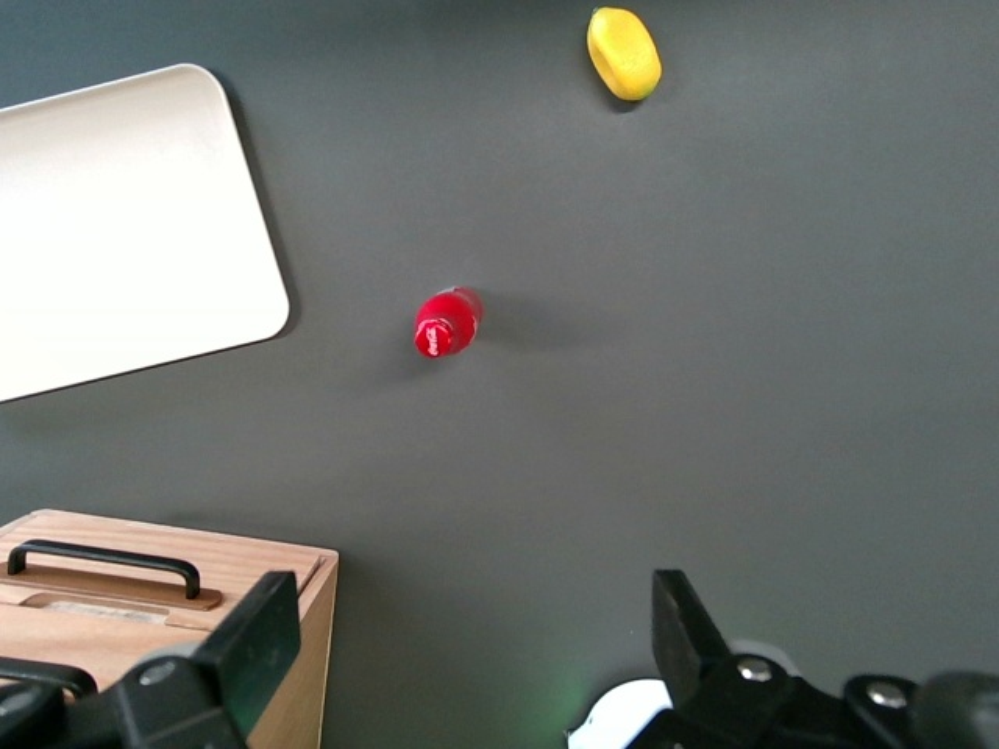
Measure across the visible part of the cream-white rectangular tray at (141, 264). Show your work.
Real size ≈ 26.6 cm
Edges: (81, 89), (148, 366)
Size in the image = √((148 − 81)² + (366 − 89)²) = 285 px
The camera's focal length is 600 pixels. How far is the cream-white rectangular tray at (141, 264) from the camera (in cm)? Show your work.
Depth = focal length × real size / size in the image = 600 × 26.6 / 285 = 56.0 cm
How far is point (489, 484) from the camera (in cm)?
64.9
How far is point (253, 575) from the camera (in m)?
0.592
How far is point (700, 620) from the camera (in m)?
0.112
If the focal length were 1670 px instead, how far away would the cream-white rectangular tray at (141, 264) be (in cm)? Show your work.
Depth = focal length × real size / size in the image = 1670 × 26.6 / 285 = 155.9 cm
